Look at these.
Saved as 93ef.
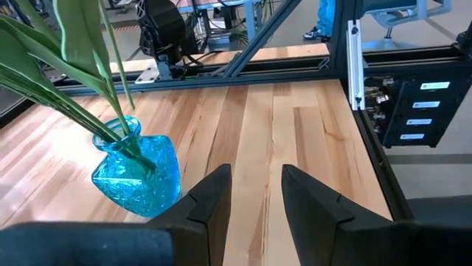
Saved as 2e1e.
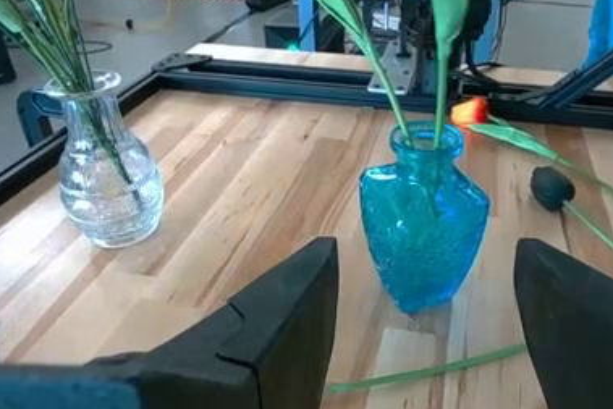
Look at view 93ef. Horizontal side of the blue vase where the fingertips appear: right
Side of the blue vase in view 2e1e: right.
